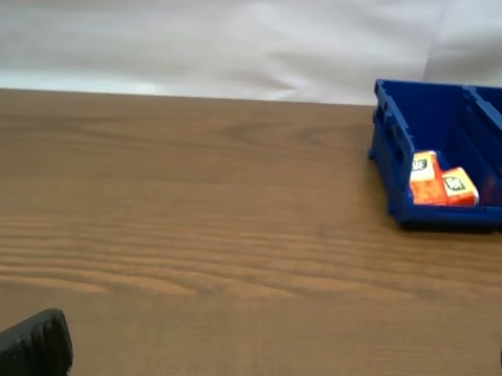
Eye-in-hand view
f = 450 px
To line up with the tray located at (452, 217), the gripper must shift right.
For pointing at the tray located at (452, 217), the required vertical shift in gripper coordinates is down.
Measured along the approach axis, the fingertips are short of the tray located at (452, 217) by 260 mm.
